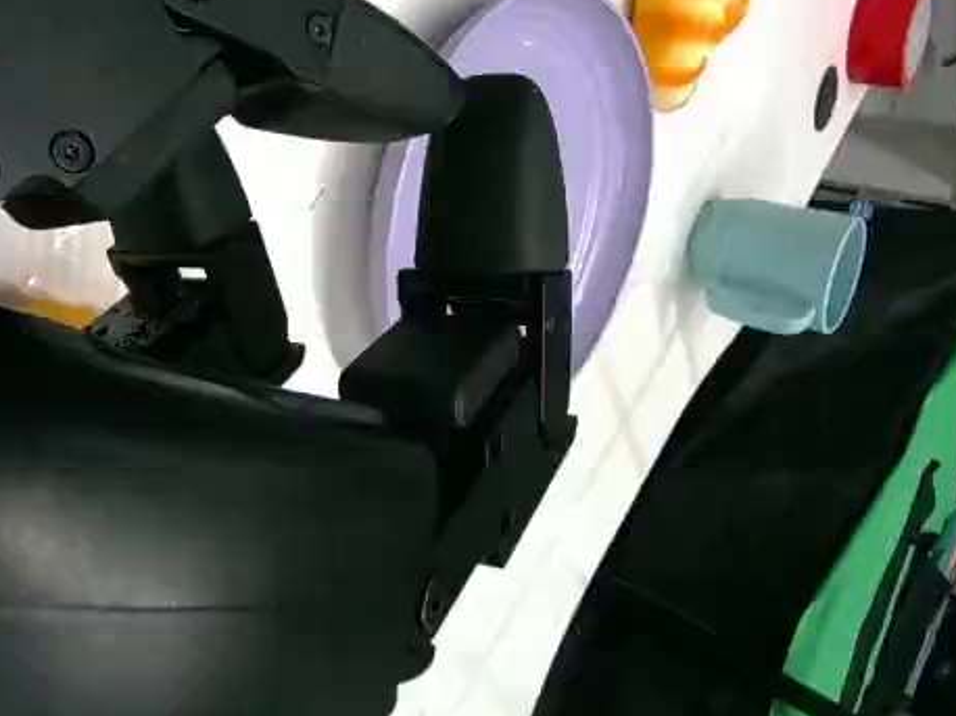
If the robot grabbed at the view's centre and missed the teal mug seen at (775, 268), on which side of the teal mug did that attempt land, left or right?
Left.
Cutting the print down the middle and keeping only the right piece, would you still have most of the teal mug?
Yes.
